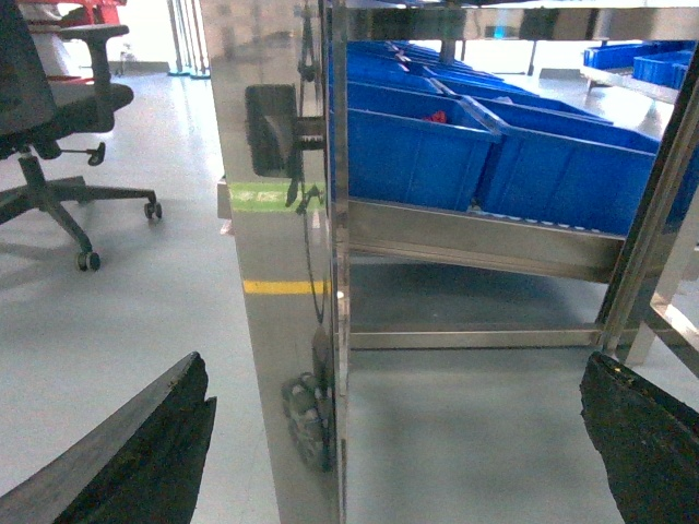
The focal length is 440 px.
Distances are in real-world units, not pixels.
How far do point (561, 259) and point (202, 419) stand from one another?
92.2 centimetres

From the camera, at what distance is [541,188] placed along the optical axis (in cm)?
85.7

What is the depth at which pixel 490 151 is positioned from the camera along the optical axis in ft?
2.791

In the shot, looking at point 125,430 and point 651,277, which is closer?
point 125,430

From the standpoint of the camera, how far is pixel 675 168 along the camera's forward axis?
0.713m

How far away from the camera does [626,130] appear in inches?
42.53

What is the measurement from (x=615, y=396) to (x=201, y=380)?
86 mm

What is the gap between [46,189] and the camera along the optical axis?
134.8cm

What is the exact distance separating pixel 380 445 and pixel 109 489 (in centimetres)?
73.5

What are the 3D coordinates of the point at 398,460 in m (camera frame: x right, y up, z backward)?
(0.066, -0.312, -0.723)

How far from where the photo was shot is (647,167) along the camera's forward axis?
0.834m

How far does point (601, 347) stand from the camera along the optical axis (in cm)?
94.2

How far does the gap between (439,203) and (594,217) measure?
330 millimetres

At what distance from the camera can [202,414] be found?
93 mm

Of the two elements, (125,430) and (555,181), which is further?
(555,181)

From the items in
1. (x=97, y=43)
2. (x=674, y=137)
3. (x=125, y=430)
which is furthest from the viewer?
(x=97, y=43)

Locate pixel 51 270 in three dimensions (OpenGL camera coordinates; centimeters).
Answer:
(-87.6, 0.4, -125.4)
